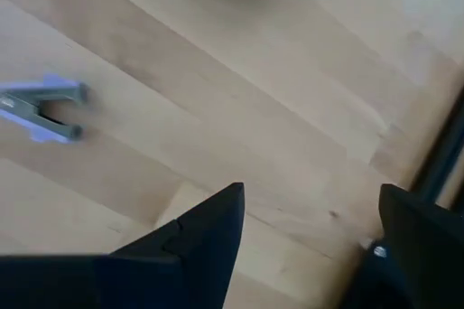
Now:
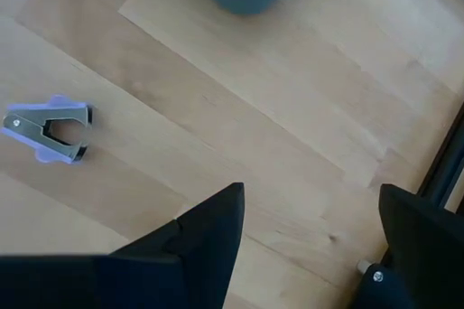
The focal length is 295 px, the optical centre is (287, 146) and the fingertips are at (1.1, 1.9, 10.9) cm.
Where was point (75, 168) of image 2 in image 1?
[71, 148]
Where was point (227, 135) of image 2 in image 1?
[224, 113]
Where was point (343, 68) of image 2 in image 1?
[344, 42]
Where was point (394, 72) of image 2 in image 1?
[397, 45]
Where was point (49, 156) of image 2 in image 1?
[44, 136]
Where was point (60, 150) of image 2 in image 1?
[54, 130]
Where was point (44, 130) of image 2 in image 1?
[39, 110]
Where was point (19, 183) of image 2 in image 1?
[16, 164]
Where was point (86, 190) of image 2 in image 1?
[83, 170]
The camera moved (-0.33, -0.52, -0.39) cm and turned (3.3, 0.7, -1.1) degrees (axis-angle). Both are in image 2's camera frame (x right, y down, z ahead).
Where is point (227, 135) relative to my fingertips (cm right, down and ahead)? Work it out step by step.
Same point in image 1: (224, 113)
Lens distortion: small
Corrected for the turn = (224, 113) rotated by (-3.3, -0.7, 1.1) degrees = (221, 129)
Disparity in x = 221 − 227 = -6 px, too small to triangulate
Depth by eye ≈ 24.8 cm
Right of the camera = (x − centre x) × depth / focal length = (227 − 287) × 24.8 / 295 = -5.0 cm
Down from the camera = (y − centre y) × depth / focal length = (135 − 146) × 24.8 / 295 = -0.9 cm
Offset = (right, down, depth) − fingertips = (-5.0, -0.9, 24.8) − (1.1, 1.9, 10.9) = (-6.1, -2.8, 13.9) cm
Between the fingers? no
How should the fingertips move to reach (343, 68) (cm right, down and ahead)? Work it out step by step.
Same point in image 1: (344, 42)
Lens distortion: small
Corrected for the turn = (344, 42) rotated by (-3.3, -0.7, 1.1) degrees = (341, 62)
Disparity in y = 62 − 68 = -6 px, too small to triangulate
Depth by eye ≈ 28.0 cm
Right of the camera = (x − centre x) × depth / focal length = (343 − 287) × 28.0 / 295 = 5.3 cm
Down from the camera = (y − centre y) × depth / focal length = (68 − 146) × 28.0 / 295 = -7.4 cm
Offset = (right, down, depth) − fingertips = (5.3, -7.4, 28.0) − (1.1, 1.9, 10.9) = (4.2, -9.3, 17.1) cm
Between the fingers? no
